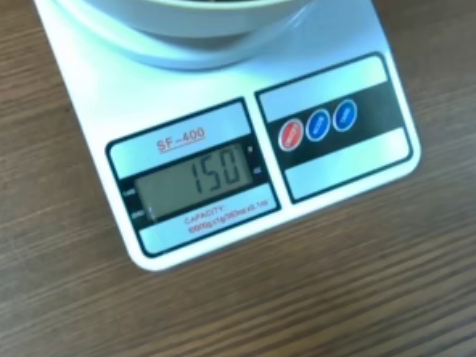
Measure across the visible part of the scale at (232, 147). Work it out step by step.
Actual size ≈ 15.0 cm
Opposite edges: (77, 111), (371, 3)
Size in the image = √((371 − 77)² + (111 − 3)²) = 313 px
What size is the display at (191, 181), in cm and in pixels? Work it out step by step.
Actual size ≈ 5.1 cm
Opposite edges: (141, 201), (244, 161)
Size in the image = √((244 − 141)² + (201 − 161)²) = 110 px
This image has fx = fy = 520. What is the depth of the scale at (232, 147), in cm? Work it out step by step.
Distance from the camera = focal length × actual size ÷ size in the image = 520 × 15.0 ÷ 313 = 24.9 cm
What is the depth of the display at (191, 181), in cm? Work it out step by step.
Distance from the camera = focal length × actual size ÷ size in the image = 520 × 5.1 ÷ 110 = 24.1 cm
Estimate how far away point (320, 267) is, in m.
0.265
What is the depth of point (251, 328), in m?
0.258
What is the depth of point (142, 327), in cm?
25.0
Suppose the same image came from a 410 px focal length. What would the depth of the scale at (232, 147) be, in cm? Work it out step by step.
Distance from the camera = focal length × actual size ÷ size in the image = 410 × 15.0 ÷ 313 = 19.6 cm
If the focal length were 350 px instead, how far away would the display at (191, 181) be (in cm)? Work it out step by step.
Distance from the camera = focal length × actual size ÷ size in the image = 350 × 5.1 ÷ 110 = 16.2 cm
